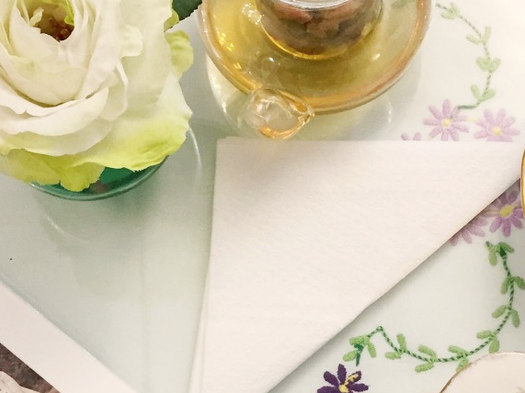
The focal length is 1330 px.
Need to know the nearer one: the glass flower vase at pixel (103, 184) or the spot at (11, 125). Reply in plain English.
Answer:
Of the glass flower vase at pixel (103, 184) and the spot at (11, 125), the lower depth value goes to the spot at (11, 125).
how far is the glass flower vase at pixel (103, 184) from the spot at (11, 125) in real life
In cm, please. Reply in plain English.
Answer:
Between the spot at (11, 125) and the glass flower vase at pixel (103, 184), the distance is 8.5 centimetres.
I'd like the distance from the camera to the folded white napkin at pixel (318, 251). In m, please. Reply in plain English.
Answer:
From the viewpoint of this photo, the folded white napkin at pixel (318, 251) is 0.573 metres away.
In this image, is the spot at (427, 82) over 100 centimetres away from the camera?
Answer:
No
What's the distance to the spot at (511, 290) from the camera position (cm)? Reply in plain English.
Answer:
Measured from the camera, the spot at (511, 290) is 58.0 centimetres away.
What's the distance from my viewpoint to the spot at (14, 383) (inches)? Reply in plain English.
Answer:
Seen from the camera, the spot at (14, 383) lies at a depth of 22.4 inches.
